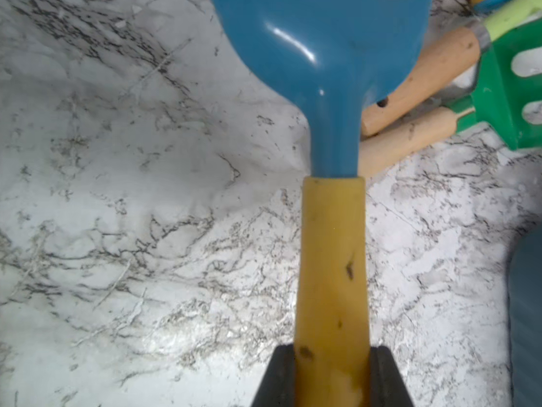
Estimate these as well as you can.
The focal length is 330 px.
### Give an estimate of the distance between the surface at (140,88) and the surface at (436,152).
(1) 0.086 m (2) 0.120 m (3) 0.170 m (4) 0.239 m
3

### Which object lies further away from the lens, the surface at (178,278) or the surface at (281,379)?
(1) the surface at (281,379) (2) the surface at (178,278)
2

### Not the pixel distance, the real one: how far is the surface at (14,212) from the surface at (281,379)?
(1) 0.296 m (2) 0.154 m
2

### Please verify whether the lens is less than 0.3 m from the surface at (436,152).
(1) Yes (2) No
1

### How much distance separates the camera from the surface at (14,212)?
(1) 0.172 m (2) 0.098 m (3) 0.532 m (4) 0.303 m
1

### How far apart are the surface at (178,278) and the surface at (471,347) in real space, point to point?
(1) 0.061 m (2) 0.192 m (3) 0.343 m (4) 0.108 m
2

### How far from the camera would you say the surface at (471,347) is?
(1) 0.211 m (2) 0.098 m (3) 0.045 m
1

